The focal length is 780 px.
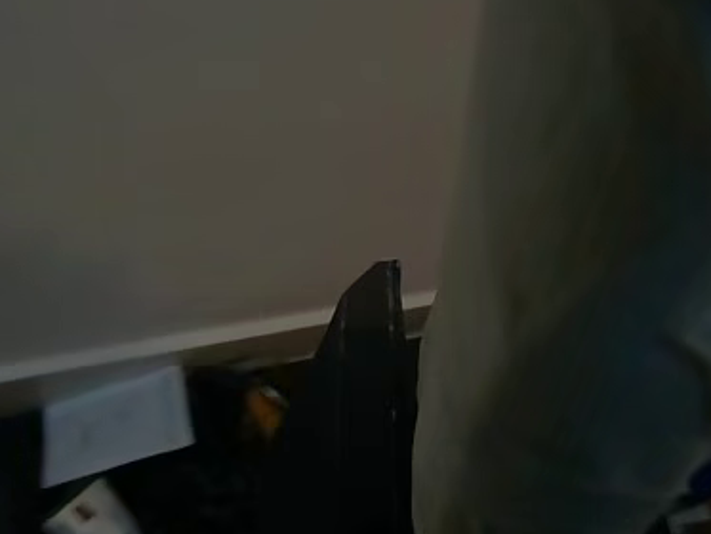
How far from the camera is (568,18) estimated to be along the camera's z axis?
0.04 m

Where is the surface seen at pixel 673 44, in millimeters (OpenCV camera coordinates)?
(18, -13, 42)

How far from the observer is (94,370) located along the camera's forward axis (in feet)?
2.24

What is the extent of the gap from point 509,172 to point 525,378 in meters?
0.01

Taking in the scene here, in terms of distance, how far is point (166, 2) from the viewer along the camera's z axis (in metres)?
0.36

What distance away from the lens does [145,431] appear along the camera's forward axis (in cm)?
68.0

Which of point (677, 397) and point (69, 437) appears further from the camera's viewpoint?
point (69, 437)

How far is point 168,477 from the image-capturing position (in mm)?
665

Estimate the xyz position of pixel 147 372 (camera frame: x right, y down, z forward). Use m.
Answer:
(-0.182, 0.092, 0.707)

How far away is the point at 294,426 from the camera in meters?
0.08

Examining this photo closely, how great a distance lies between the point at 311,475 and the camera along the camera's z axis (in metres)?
0.07

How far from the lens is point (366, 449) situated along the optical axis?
0.236ft

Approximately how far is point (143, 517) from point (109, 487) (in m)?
0.04

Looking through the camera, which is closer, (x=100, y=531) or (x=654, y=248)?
(x=654, y=248)

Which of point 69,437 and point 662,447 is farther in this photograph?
point 69,437

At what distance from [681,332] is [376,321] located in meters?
0.04

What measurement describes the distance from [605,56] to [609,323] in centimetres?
1.8

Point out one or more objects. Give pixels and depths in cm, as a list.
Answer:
- jeans (629, 235): 4.8 cm
